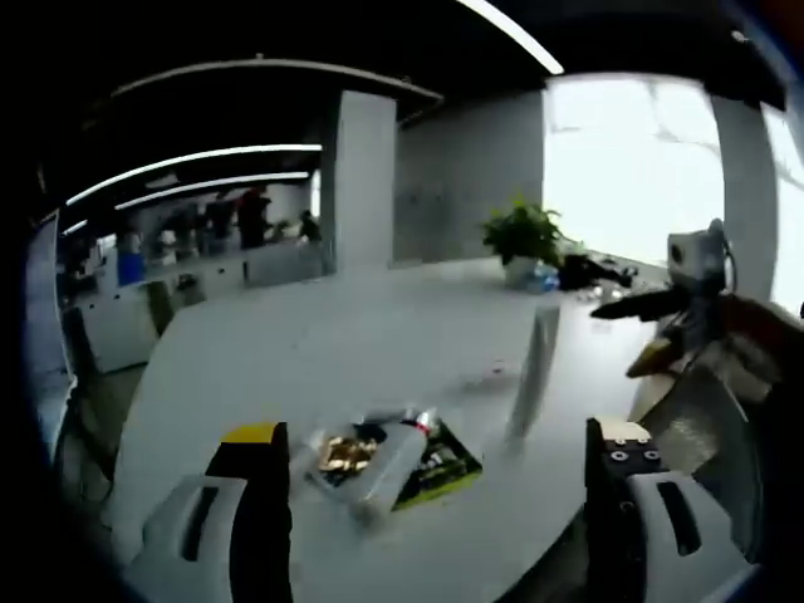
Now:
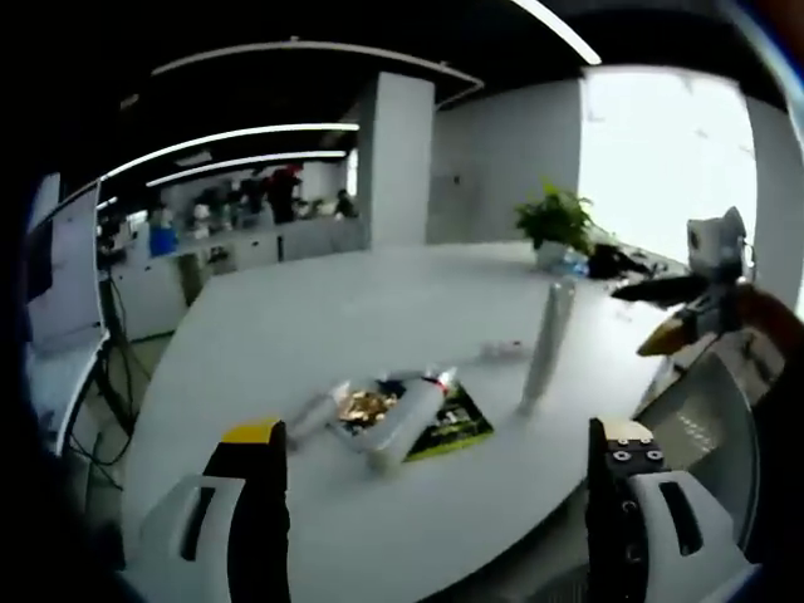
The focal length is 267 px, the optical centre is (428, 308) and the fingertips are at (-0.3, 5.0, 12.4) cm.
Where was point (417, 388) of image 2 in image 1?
[398, 432]
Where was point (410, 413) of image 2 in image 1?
[393, 462]
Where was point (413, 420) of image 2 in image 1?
[397, 466]
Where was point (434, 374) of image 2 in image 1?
[413, 416]
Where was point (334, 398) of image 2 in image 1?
[311, 447]
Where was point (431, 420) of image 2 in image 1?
[416, 464]
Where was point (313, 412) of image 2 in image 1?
[291, 463]
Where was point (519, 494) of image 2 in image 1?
[515, 529]
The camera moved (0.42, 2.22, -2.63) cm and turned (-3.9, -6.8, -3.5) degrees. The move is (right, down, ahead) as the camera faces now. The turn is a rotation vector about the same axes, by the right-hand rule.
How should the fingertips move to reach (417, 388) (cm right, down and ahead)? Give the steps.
Match in image 1: (398, 432)
Lens distortion: too large to triangulate
Depth ≈ 31.0 cm
Right of the camera ≈ -1.4 cm
Down from the camera ≈ 9.6 cm
Offset = (right, down, depth) − fingertips = (-1.4, 9.6, 31.0) − (-0.3, 5.0, 12.4) = (-1.1, 4.6, 18.6) cm
Between the fingers? no
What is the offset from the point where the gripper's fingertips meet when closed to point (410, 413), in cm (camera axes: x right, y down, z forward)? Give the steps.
Match in image 1: (393, 462)
Lens distortion: too large to triangulate
Depth ≈ 27.3 cm
Right of the camera ≈ -2.0 cm
Down from the camera ≈ 11.4 cm
Offset = (right, down, depth) − fingertips = (-2.0, 11.4, 27.3) − (-0.3, 5.0, 12.4) = (-1.7, 6.4, 14.9) cm
Between the fingers? no
